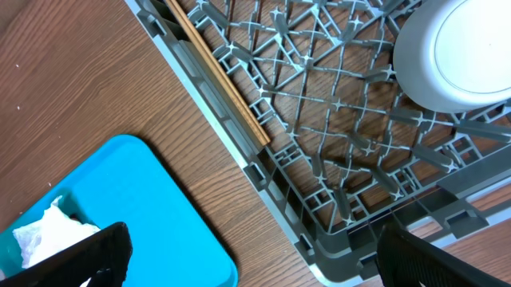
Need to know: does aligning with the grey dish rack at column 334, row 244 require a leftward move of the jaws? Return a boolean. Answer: false
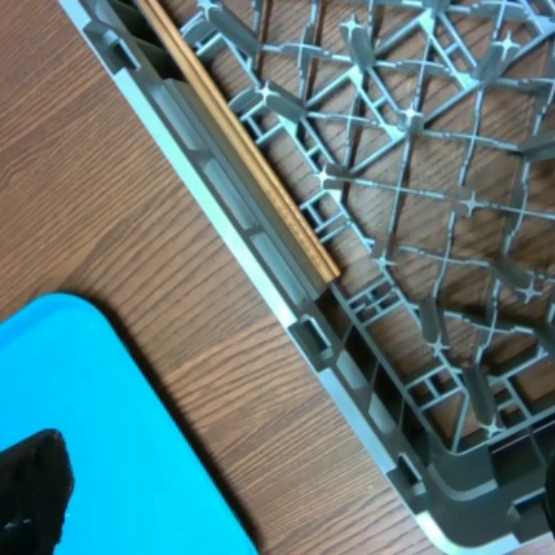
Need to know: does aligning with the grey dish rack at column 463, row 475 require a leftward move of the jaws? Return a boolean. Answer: false
